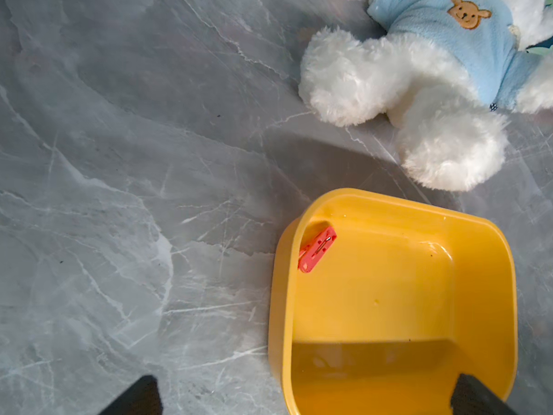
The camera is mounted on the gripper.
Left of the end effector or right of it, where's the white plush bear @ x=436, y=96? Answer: right
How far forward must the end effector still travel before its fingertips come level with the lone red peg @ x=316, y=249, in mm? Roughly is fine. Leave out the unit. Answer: 162
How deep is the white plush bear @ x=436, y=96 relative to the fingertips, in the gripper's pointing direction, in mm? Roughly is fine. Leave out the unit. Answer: 195
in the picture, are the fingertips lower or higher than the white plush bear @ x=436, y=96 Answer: lower
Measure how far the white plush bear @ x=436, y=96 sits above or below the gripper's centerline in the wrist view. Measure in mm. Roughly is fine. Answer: up: 57
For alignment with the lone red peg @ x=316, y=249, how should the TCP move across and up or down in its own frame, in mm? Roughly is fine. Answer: right: 2 / down: 56
